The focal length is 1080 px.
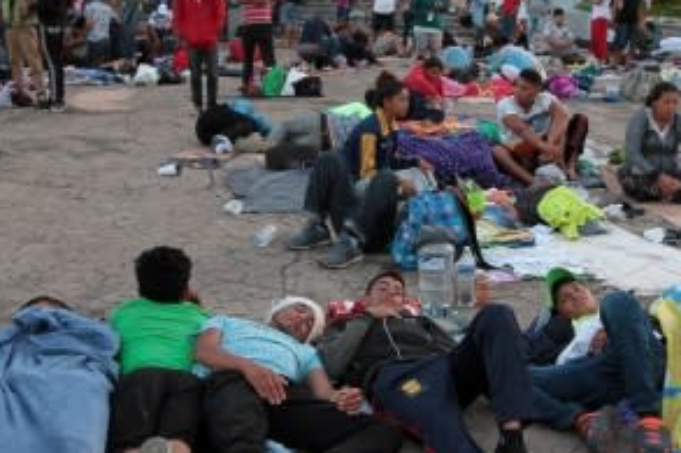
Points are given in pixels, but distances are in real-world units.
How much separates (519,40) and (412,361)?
18.3 m

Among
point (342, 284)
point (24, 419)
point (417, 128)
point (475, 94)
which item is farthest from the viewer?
point (475, 94)

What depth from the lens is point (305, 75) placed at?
50.8 feet

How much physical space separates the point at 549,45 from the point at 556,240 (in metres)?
14.4

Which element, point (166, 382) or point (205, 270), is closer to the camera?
point (166, 382)

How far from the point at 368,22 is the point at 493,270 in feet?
67.8

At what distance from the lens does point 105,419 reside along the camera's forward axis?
4.13 meters

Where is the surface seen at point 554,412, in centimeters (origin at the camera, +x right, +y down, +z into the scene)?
(93, 81, 472)

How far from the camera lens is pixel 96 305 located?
6.29m

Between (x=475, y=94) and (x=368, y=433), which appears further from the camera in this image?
(x=475, y=94)

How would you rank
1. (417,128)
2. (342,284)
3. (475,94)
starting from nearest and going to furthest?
1. (342,284)
2. (417,128)
3. (475,94)

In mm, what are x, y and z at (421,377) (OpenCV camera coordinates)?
(337, 620, 4472)

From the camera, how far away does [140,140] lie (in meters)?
11.5

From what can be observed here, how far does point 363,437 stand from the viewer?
4.36m

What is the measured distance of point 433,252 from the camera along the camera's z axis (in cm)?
629

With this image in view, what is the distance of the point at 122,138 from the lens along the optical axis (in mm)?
11655

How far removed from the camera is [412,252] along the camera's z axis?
7.06 metres

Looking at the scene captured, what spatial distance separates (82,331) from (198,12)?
8324 mm

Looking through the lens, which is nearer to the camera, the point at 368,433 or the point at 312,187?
the point at 368,433

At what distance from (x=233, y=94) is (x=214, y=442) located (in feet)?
37.6

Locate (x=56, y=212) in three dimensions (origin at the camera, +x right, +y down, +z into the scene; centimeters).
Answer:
(-217, -11, 842)

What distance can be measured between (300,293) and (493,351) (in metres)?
2.32

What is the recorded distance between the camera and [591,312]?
212 inches
